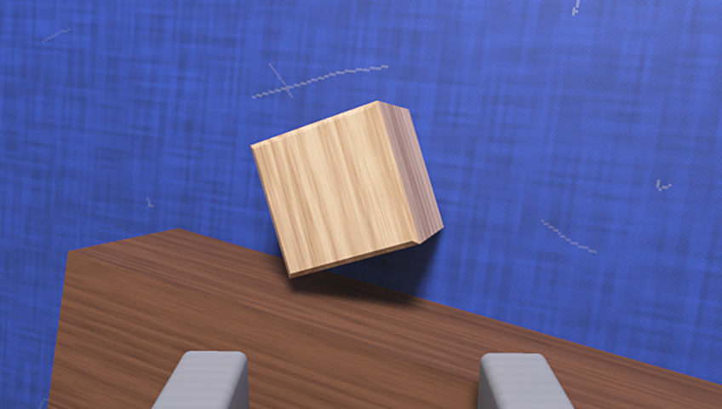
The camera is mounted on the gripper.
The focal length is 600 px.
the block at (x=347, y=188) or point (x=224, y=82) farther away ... point (x=224, y=82)
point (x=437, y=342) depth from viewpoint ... 12.0 centimeters
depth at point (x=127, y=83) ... 16.9 centimeters
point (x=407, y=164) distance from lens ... 12.7 centimeters
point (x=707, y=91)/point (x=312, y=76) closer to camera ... point (x=707, y=91)
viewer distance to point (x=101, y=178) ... 17.4 centimeters
